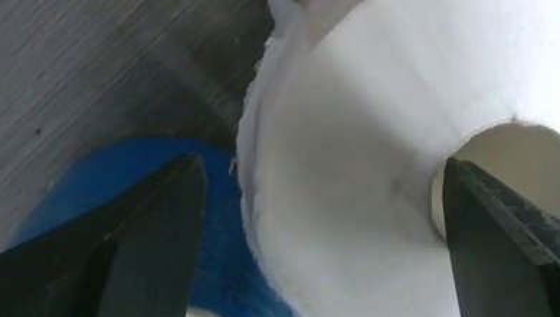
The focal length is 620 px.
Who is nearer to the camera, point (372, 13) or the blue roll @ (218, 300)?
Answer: point (372, 13)
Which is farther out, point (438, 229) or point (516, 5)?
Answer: point (438, 229)
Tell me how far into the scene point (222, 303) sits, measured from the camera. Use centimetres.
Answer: about 15.4cm
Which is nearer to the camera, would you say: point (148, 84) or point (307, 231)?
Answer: point (307, 231)
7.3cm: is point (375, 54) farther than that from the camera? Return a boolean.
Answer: true
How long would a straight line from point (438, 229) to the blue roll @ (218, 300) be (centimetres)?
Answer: about 5.5cm
